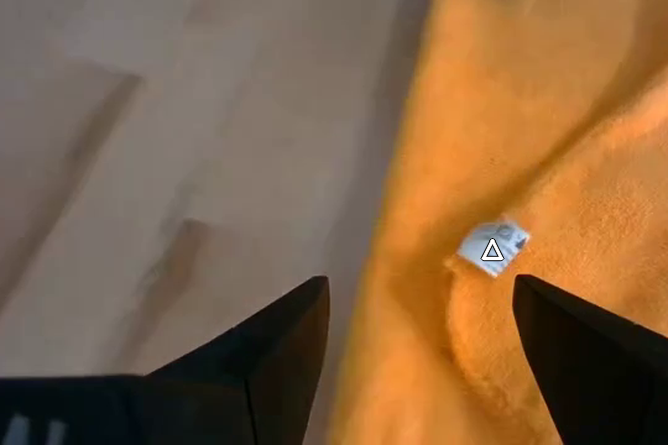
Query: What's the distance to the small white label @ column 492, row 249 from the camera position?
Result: 14.4 cm
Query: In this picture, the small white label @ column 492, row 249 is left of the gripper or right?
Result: Right
